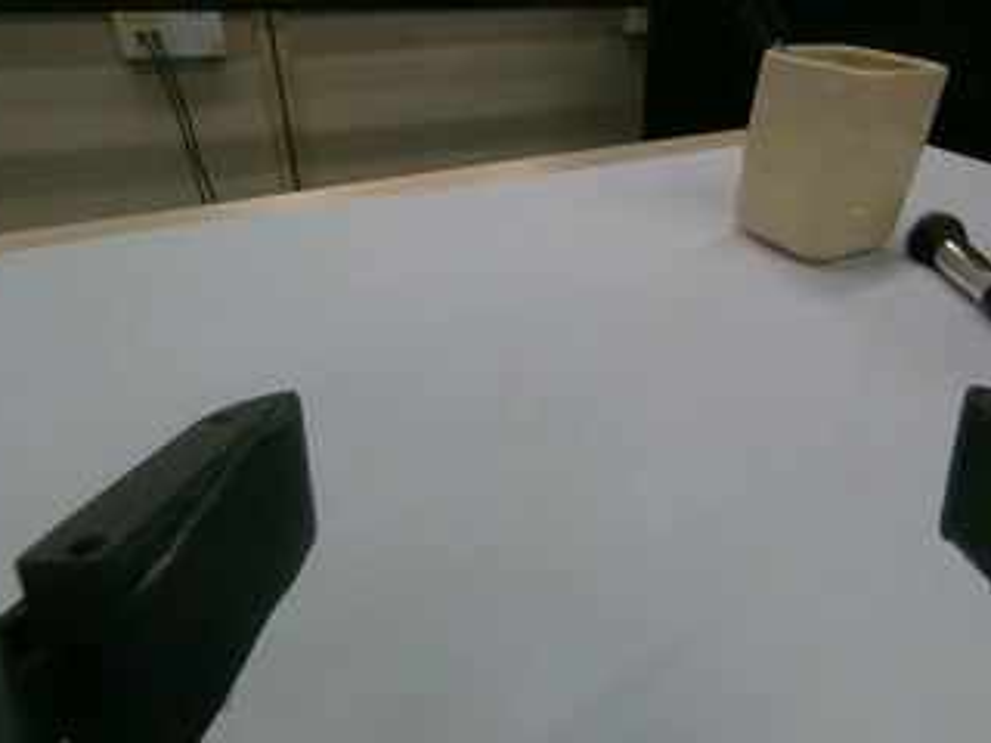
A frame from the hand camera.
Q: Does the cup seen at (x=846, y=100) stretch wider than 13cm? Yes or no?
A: No.
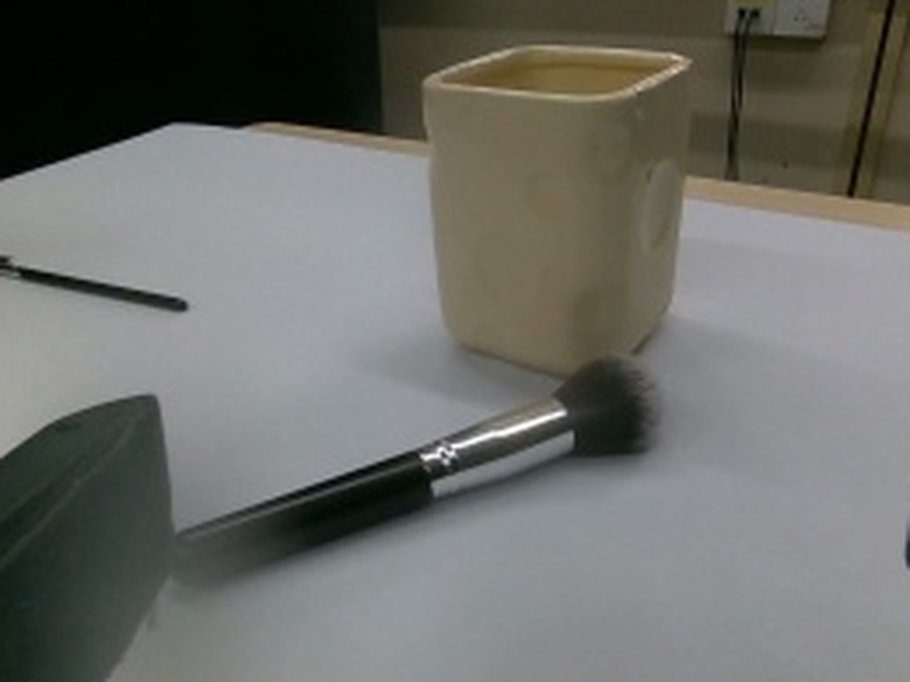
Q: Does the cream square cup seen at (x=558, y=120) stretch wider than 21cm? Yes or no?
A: No.
